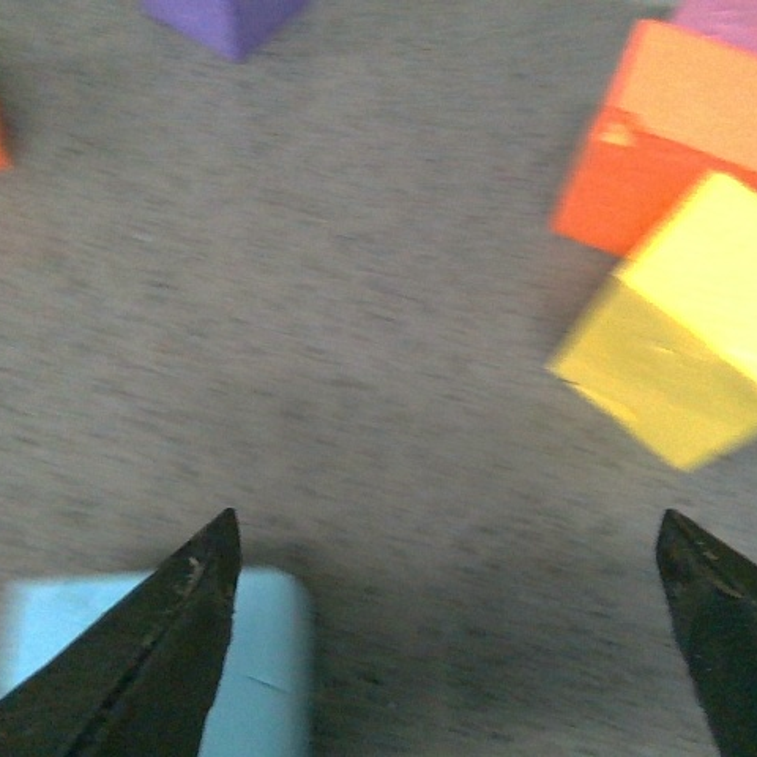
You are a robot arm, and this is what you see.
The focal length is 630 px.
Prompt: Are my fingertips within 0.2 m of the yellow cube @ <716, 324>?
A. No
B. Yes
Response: B

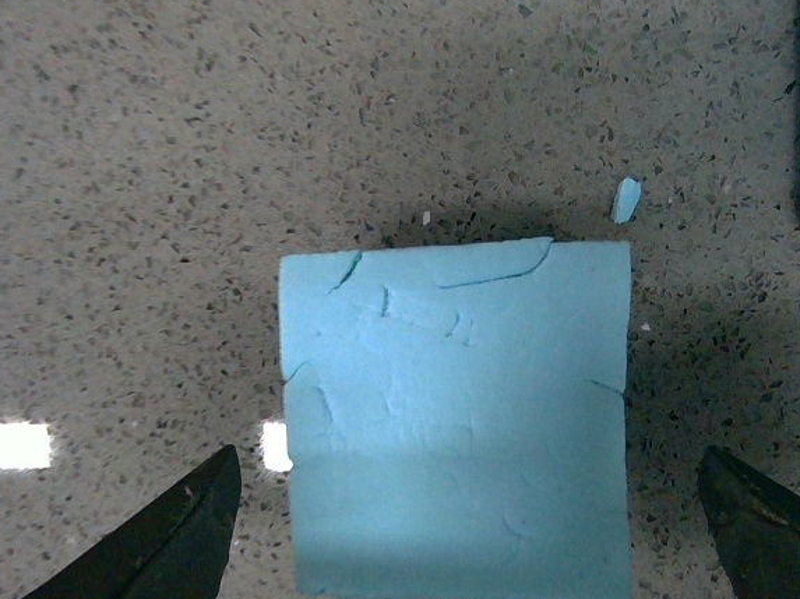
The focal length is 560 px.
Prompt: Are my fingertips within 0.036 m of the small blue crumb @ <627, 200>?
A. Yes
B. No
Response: B

